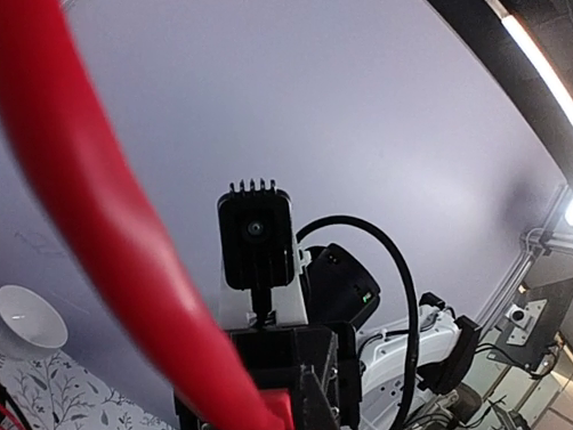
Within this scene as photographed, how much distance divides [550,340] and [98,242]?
809mm

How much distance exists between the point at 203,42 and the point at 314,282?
1.600 ft

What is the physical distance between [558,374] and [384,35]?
4095 mm

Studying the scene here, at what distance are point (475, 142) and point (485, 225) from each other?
6.96 inches

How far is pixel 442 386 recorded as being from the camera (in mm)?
452

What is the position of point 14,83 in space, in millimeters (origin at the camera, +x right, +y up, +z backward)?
(-23, 11, -26)

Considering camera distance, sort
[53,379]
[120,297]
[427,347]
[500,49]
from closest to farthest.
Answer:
[120,297] → [427,347] → [53,379] → [500,49]

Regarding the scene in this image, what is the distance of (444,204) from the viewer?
727 mm

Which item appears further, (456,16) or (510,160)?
(456,16)

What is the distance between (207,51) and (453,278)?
2.111 feet

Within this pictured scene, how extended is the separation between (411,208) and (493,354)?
39.8 cm

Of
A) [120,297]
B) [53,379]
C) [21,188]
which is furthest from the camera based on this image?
[21,188]

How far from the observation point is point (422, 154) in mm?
708

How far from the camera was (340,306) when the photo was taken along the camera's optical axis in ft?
0.92

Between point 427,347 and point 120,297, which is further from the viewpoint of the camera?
point 427,347

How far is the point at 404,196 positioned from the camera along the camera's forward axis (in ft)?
2.31

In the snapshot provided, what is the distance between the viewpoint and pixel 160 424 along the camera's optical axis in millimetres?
565

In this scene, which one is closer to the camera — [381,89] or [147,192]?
[147,192]

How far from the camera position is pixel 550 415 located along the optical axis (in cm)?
270.0

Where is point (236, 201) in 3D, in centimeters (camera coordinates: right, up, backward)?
(-2.4, 0.7, -19.1)

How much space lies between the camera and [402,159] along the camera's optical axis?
2.291 feet

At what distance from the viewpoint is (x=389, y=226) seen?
70.3 cm

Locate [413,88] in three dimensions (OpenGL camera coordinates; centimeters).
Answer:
(24.6, 24.0, -69.3)
